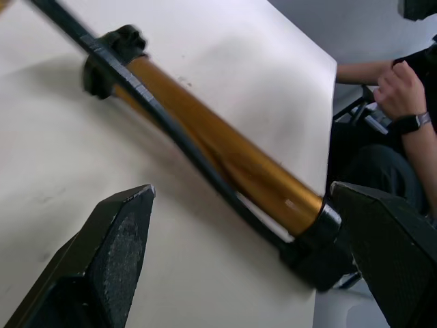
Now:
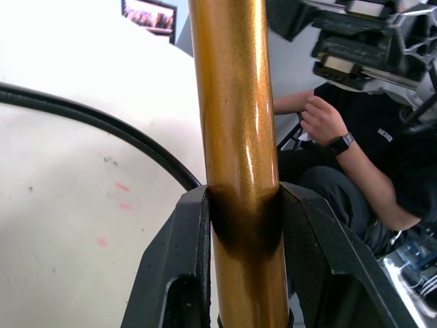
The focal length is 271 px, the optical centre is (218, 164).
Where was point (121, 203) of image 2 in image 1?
hidden
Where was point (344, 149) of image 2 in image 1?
[413, 129]
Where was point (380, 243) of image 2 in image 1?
hidden
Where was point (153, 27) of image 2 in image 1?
out of view
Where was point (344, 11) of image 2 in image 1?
out of view
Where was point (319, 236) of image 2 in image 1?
on the gripper
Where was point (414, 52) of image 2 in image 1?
out of view
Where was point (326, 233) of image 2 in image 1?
on the gripper
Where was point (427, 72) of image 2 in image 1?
out of view
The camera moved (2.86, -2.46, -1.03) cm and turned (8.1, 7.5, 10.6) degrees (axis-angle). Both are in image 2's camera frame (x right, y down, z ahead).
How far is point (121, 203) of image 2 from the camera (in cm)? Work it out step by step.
Same point in image 1: hidden, so can't triangulate
Depth by eye ≈ 20.5 cm
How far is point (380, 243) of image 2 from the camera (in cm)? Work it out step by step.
Same point in image 1: hidden, so can't triangulate
Depth by eye ≈ 82.1 cm
